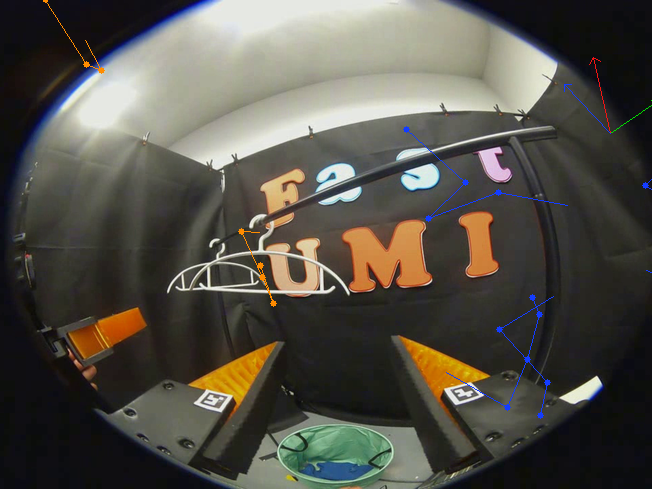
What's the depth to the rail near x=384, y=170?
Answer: 279 millimetres.
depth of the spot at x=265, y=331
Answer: 1153 millimetres.
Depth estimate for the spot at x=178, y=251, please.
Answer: 1048 millimetres.
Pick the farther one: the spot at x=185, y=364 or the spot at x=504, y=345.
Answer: The spot at x=185, y=364.
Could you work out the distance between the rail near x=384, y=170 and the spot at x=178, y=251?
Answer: 1220 millimetres.
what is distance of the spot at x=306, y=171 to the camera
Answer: 1177 millimetres.
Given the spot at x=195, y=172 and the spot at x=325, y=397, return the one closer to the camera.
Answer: The spot at x=325, y=397.
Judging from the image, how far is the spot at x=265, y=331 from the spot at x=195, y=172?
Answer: 1274 millimetres.
